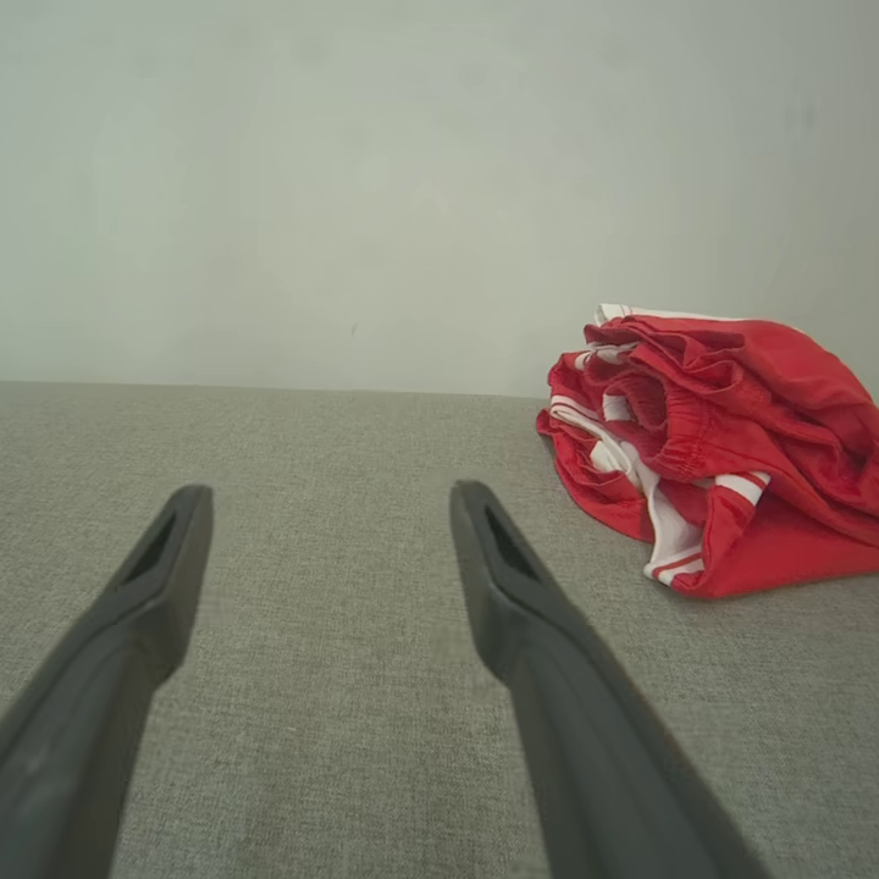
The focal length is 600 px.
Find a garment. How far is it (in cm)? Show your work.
Pixel: (728, 447)
Endpoints: (674, 588), (856, 381)
Span in pixels = sqrt((856 - 674)^2 + (588 - 381)^2) = 276 px
Physical span: about 11.3 cm
Depth = focal length * physical span / span in pixels = 600 * 11.3 / 276 = 24.6 cm
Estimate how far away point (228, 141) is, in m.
0.506
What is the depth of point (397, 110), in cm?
48.0
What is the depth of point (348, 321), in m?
0.563
